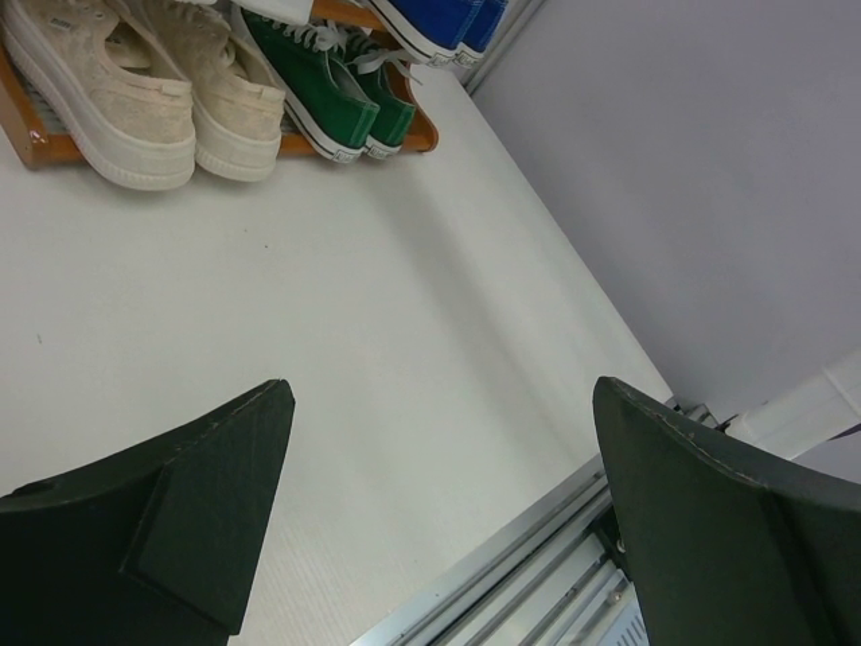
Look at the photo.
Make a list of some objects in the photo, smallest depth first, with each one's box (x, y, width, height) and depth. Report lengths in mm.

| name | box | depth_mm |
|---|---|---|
| beige canvas shoe | [3, 0, 192, 190] | 372 |
| wooden shoe rack | [0, 0, 439, 170] | 383 |
| beige canvas shoe | [132, 0, 152, 182] | 440 |
| blue canvas shoe | [366, 0, 117, 67] | 522 |
| green canvas shoe | [231, 5, 148, 158] | 563 |
| blue canvas shoe | [455, 0, 54, 67] | 578 |
| green canvas shoe | [344, 28, 72, 131] | 605 |

